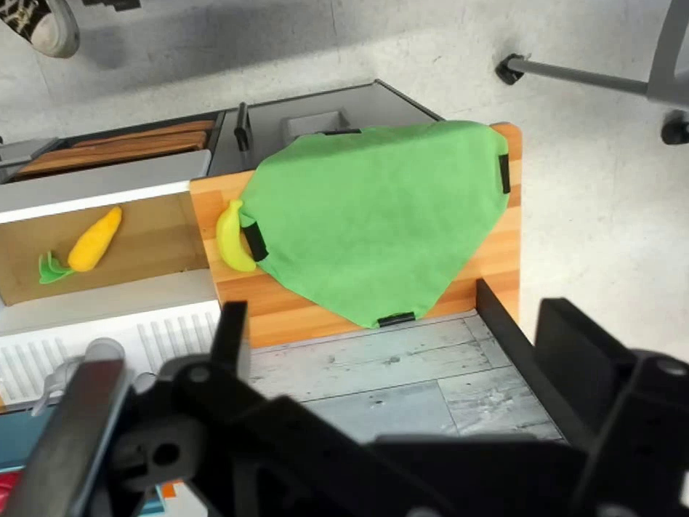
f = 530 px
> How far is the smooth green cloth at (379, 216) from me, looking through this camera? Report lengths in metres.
It's roughly 0.676 metres from the lens.
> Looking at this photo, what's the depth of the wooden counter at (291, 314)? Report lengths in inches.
28.1 inches.
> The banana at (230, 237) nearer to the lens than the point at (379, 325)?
yes
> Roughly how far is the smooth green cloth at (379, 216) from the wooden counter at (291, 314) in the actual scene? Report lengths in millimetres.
About 176 millimetres.
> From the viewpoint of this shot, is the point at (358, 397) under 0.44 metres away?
no
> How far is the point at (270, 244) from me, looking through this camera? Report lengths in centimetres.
Looks like 66.2 centimetres.
